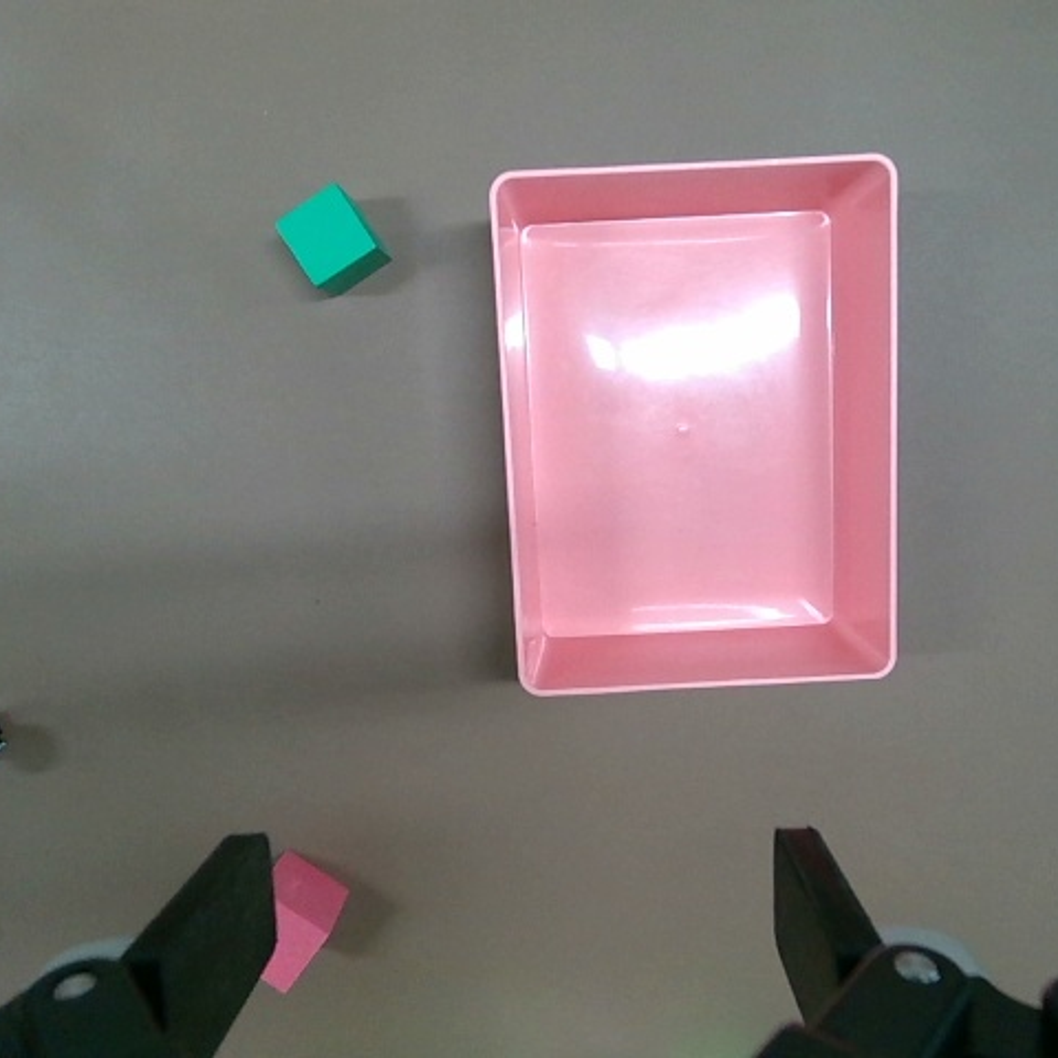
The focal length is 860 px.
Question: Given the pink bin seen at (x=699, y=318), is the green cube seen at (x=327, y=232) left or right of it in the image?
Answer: left

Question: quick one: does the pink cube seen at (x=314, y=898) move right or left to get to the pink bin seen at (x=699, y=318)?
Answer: right

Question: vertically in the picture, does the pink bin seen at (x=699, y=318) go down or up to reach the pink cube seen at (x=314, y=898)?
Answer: down

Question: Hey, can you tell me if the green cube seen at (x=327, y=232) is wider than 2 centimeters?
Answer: yes

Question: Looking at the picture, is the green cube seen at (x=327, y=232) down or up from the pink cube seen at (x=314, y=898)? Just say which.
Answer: up

